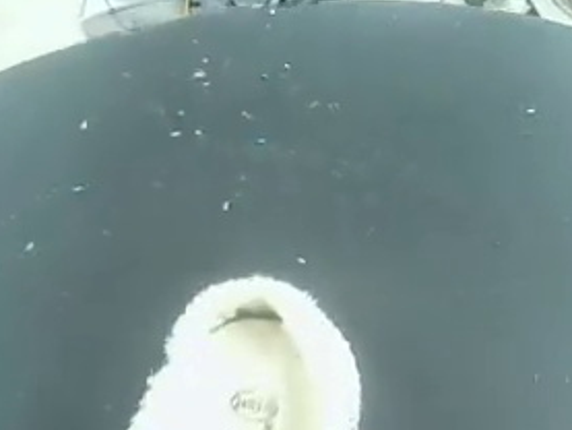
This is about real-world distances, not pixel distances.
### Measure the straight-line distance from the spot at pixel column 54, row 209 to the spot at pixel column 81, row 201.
0.016 m

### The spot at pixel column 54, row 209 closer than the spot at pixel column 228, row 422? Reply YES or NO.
NO

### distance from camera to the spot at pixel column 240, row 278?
0.185 m

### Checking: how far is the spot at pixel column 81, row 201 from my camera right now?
0.202 m

